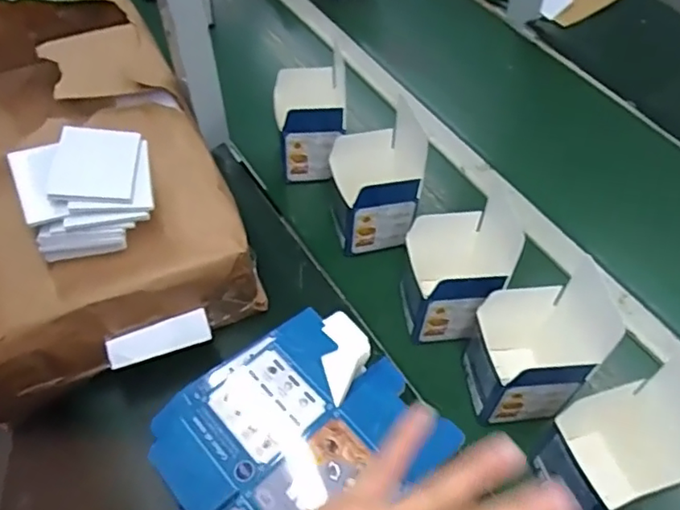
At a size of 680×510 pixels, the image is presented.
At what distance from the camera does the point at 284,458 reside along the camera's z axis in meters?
0.43

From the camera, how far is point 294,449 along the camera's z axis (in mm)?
429

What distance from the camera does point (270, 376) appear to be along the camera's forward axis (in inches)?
18.24

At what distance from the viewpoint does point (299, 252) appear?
0.70m

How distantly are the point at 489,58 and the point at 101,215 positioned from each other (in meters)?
0.68

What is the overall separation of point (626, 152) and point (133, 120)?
0.66 metres

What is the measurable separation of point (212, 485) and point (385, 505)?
0.17 m

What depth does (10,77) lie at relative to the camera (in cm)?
85.8

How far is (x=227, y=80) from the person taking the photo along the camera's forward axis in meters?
0.90

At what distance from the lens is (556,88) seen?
0.91m

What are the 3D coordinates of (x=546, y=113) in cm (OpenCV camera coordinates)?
(31.4, -21.4, 89.6)

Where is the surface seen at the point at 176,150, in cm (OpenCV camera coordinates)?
(-18.1, -11.6, 65.4)

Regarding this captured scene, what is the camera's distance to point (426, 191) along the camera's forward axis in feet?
2.58

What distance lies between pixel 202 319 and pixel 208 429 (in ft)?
0.58

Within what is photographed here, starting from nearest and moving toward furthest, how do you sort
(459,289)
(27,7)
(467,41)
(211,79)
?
(459,289) → (211,79) → (27,7) → (467,41)

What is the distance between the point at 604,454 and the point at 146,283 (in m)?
0.48

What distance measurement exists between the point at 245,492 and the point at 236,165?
0.47 meters

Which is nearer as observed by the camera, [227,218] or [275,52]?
[227,218]

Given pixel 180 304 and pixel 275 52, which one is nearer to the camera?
pixel 180 304

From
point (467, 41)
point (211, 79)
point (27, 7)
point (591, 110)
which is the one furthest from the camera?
point (467, 41)

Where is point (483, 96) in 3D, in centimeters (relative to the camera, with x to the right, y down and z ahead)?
(22.8, -25.3, 93.9)

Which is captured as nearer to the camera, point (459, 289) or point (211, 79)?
point (459, 289)

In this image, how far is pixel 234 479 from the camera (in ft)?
1.37
